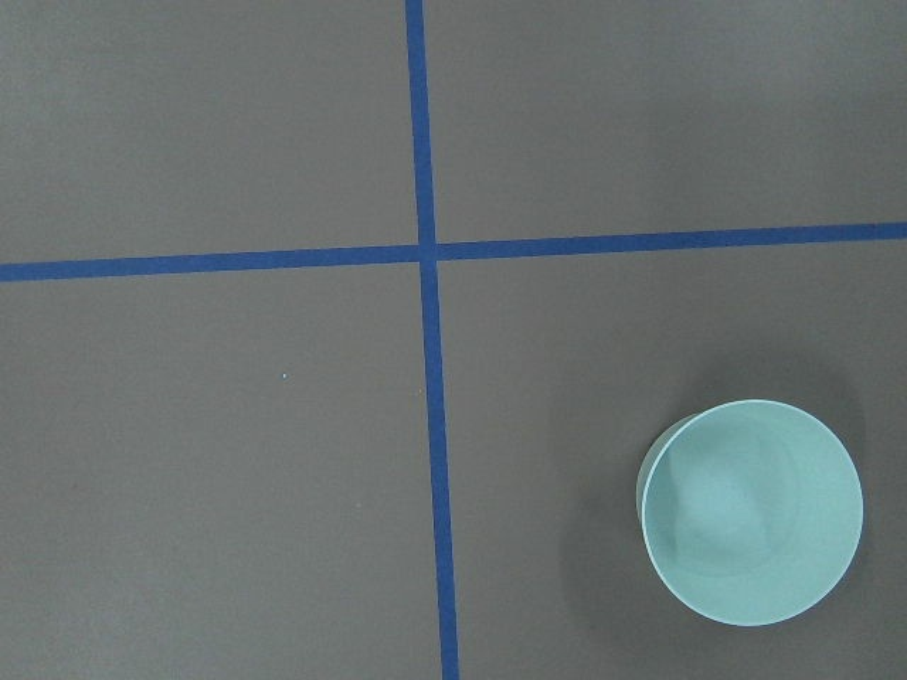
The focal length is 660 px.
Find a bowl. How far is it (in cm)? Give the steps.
Pixel: (750, 509)
Endpoints: (721, 404), (783, 620)
Span in pixels = √((783 − 721)² + (620 − 404)²) = 225 px
Physical span ≈ 12.2 cm
Distance from the camera = focal length × physical span / span in pixels = 660 × 12.2 / 225 = 35.8 cm
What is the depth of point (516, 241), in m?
0.39
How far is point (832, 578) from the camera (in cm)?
35.8
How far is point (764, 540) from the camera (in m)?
0.39
